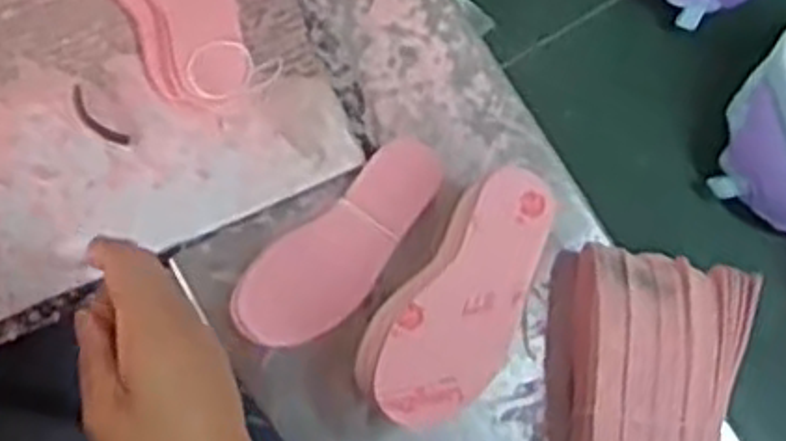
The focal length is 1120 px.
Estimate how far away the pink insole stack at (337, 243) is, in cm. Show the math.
Edge pixels: (240, 335), (440, 160)
Actual span ≈ 16.0 cm
Span in the image = √((440 − 240)² + (335 − 160)²) = 266 px
Distance from the camera = focal length × actual span ÷ span in the image = 1120 × 16.0 ÷ 266 = 67.4 cm
